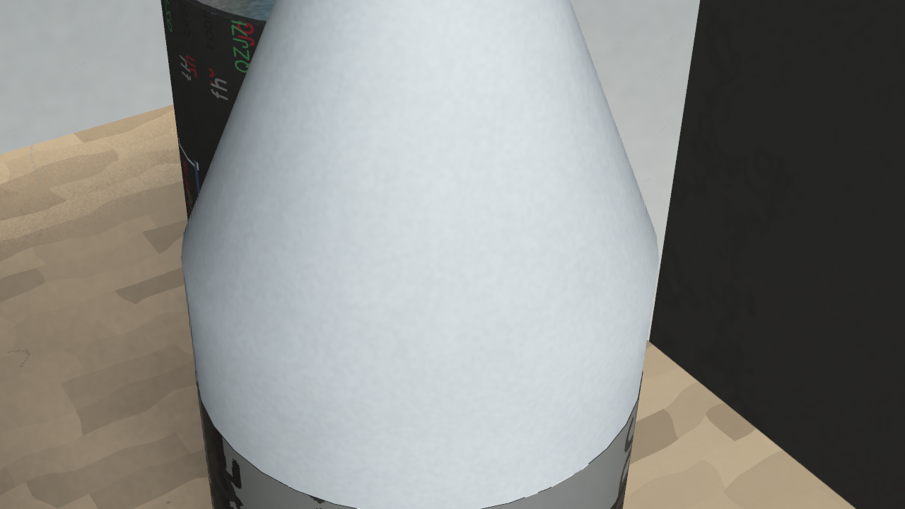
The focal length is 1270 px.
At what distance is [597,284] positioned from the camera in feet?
0.432

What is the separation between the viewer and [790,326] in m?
0.581

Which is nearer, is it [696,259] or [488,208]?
[488,208]

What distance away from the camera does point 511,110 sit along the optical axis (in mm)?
122

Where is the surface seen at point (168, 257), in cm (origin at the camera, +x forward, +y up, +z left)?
(34.8, -0.1, 7.8)

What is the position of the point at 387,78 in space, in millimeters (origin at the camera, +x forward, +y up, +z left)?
(119, 17, 6)

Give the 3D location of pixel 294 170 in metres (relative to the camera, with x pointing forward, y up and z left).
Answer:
(0.125, 0.008, 0.016)

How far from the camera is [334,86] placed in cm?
12.1

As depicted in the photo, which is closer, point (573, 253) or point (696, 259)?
point (573, 253)

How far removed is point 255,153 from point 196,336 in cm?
2.5

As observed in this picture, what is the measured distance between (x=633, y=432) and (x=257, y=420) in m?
0.047

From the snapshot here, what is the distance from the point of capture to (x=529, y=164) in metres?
0.124

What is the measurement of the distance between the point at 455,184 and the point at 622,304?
1.00 inches

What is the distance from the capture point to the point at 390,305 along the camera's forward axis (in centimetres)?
12.4

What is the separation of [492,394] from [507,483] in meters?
0.014

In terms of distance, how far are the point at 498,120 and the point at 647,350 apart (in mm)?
208

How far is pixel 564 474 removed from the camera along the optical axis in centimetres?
14.1

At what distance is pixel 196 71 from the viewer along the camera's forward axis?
217 millimetres

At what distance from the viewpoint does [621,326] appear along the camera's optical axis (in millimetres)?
135

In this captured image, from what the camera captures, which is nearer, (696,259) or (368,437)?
(368,437)

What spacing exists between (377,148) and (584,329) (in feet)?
0.096
